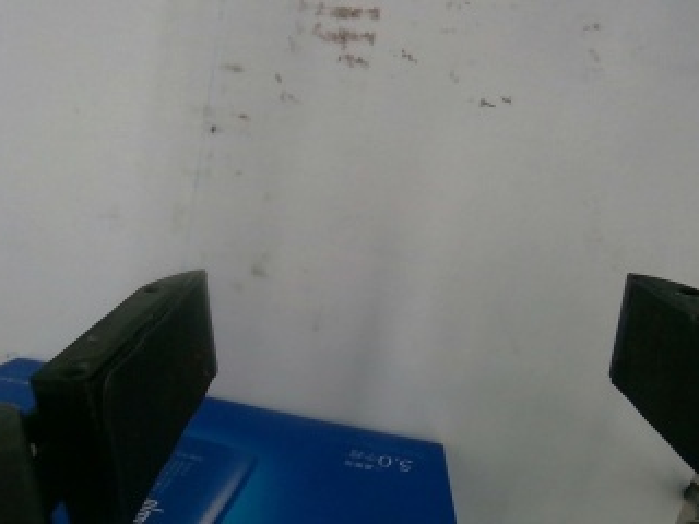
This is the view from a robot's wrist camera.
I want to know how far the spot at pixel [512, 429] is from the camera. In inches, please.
about 10.0in

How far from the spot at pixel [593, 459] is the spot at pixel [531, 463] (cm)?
about 3.3cm

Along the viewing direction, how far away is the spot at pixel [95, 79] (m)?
about 0.244m

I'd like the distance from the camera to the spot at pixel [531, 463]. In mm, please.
about 256mm

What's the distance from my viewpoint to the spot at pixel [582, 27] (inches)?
about 8.7in

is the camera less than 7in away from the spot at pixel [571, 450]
no

